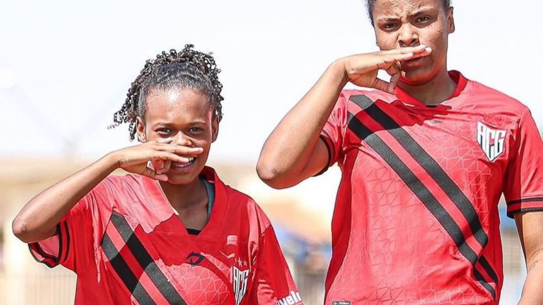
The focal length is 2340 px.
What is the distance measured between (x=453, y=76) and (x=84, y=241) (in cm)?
143

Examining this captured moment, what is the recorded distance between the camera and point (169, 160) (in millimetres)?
8167

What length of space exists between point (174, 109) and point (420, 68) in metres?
1.21

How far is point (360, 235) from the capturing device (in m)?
7.66

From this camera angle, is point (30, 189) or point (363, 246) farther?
point (30, 189)

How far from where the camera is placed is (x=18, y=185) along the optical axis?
161ft

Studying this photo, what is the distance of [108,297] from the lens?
8344 millimetres

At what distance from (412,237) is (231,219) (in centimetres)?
140

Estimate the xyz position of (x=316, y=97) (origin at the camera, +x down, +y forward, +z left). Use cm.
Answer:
(-18, 749, -14)

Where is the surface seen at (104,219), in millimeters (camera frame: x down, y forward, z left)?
(240, 8436, 601)

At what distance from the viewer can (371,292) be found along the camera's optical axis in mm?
7466

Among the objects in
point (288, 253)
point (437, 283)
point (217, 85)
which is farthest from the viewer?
point (288, 253)

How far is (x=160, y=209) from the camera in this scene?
8.57 m

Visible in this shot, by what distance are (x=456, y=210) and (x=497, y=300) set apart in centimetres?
37

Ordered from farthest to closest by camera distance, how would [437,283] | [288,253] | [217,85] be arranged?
[288,253] > [217,85] > [437,283]

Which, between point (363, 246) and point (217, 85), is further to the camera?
point (217, 85)

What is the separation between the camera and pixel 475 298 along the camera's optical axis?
7397 mm

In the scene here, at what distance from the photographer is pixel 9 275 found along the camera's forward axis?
41.5 meters

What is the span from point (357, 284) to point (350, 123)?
62 cm

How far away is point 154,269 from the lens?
8.41 meters

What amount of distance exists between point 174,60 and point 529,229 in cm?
208

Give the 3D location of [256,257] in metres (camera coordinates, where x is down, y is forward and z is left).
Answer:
(0.39, 8.79, 0.06)
